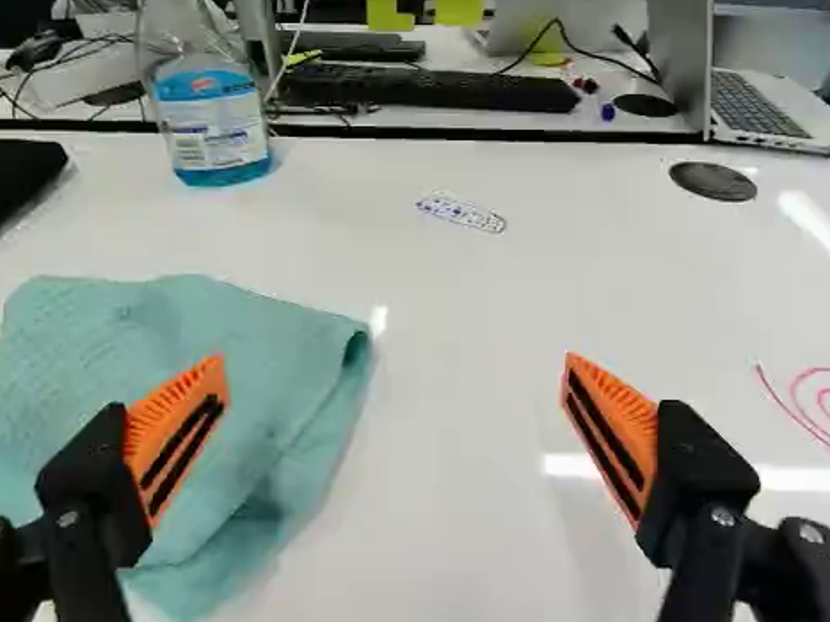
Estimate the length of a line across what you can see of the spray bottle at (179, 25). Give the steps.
Actual span ≈ 7.6 cm
Opposite edges: (138, 38), (221, 13)
Span in pixels = √((221 - 138)² + (38 - 13)²) = 87 px
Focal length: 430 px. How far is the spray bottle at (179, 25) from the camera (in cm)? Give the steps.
Depth = focal length · actual span / span in pixels = 430 · 7.6 / 87 = 37.6 cm
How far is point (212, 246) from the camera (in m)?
0.388
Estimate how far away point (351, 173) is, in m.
0.495
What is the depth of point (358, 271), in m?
0.363
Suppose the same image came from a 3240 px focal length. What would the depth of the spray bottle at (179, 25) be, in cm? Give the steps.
Depth = focal length · actual span / span in pixels = 3240 · 7.6 / 87 = 283.0 cm
